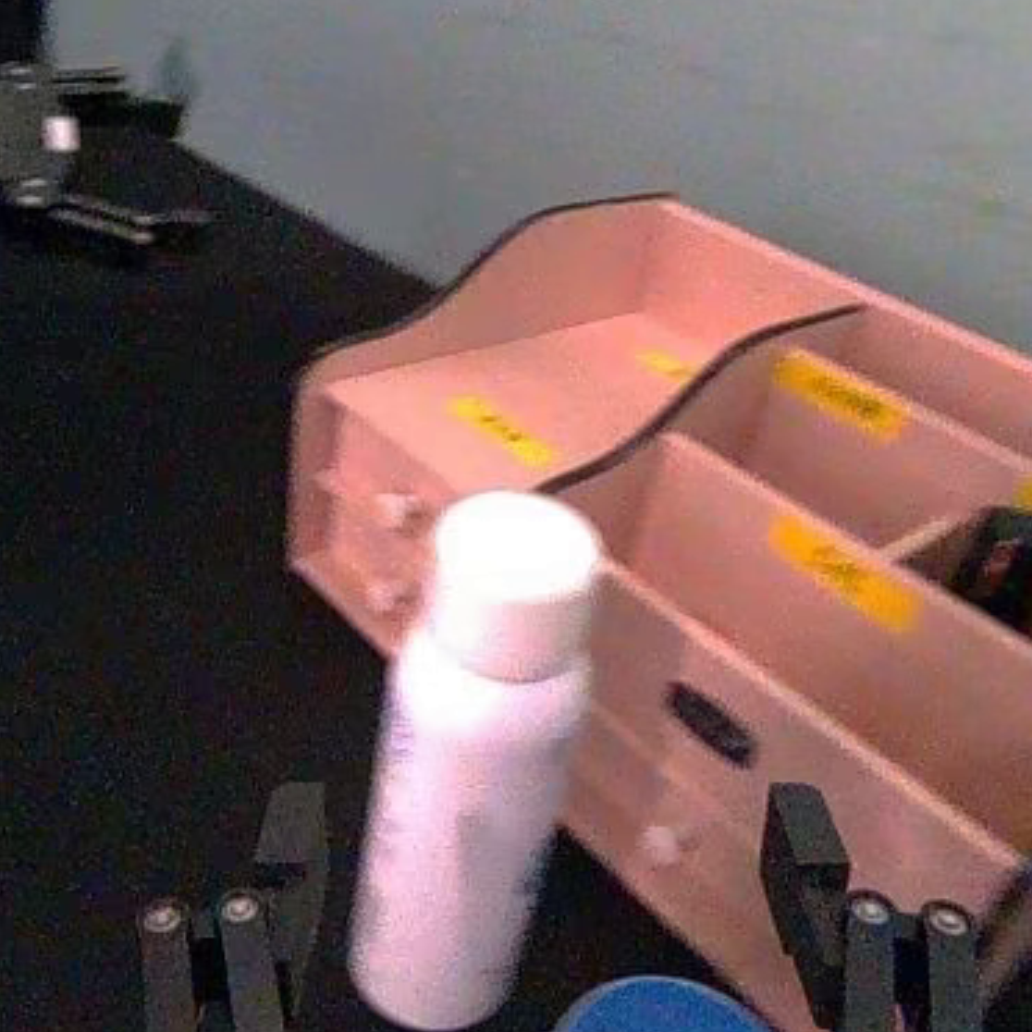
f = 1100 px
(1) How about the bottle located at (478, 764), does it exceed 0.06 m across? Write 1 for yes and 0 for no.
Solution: 0
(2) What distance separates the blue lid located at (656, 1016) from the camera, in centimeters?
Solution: 23.7 cm.
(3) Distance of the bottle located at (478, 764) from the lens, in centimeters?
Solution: 22.7 cm.
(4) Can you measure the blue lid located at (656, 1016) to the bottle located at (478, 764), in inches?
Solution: 2.8 in.
